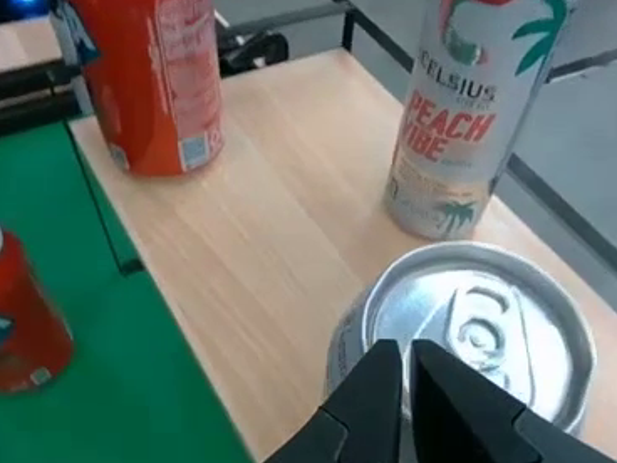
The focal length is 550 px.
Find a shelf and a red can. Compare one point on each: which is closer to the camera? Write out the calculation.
Shelf: pixel (282, 228), depth ≈ 29.5 cm
Red can: pixel (148, 69), depth ≈ 24.4 cm
Comparison: 24.4 < 29.5
Closer: red can
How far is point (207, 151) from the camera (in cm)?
29.8
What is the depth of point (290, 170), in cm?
32.1
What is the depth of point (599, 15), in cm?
257.9
